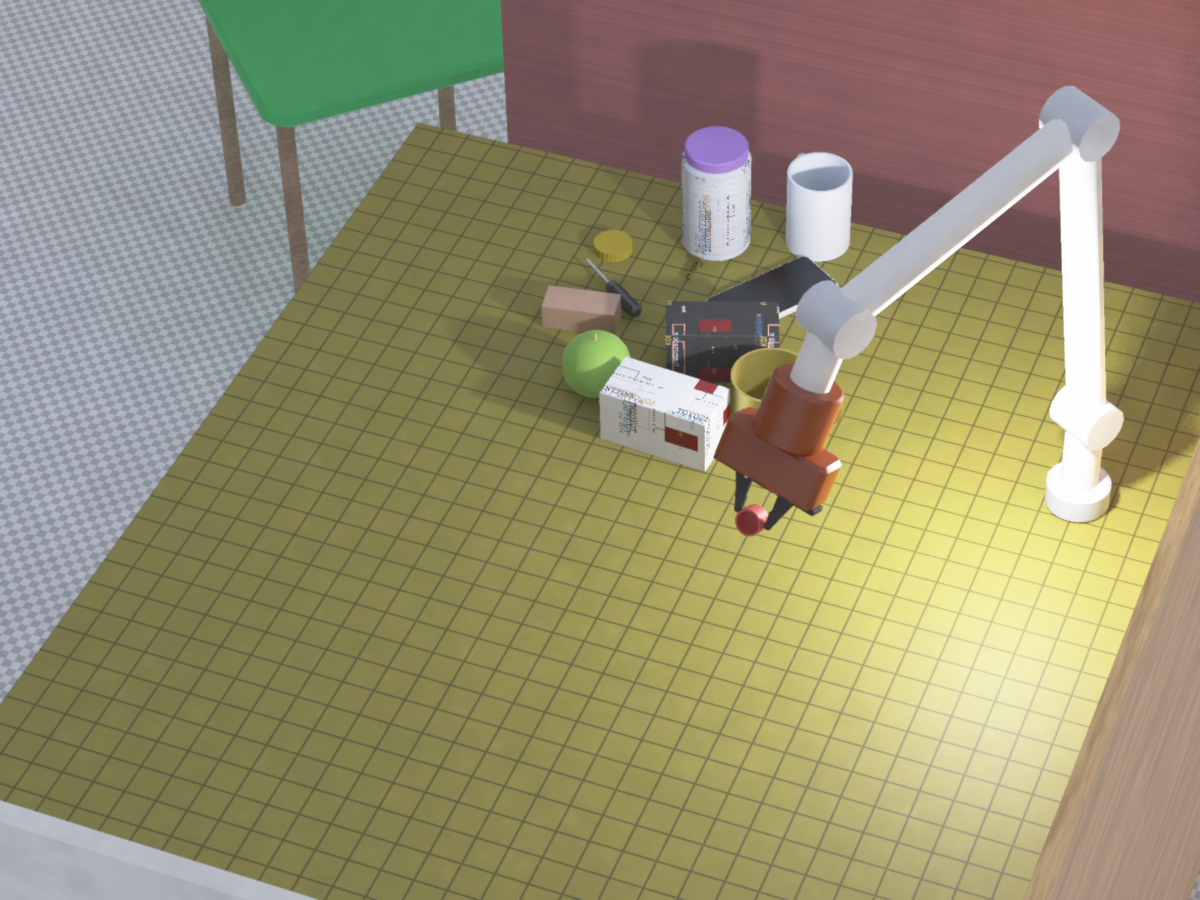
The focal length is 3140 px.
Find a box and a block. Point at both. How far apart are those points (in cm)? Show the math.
Box: at (717, 335), depth ≈ 353.7 cm
Block: at (581, 310), depth ≈ 363.5 cm
Offset across the image ≈ 15.7 cm
Depth offset = 363.5 − 353.7 = 9.8 cm
Straight-line distance = √(offset across the image² + depth offset²) = √(15.7² + 9.8²) = 18.5 cm
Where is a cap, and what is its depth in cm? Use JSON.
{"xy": [613, 245], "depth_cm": 375.0}
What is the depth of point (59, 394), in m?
4.95
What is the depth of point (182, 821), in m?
3.13
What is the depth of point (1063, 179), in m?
3.08
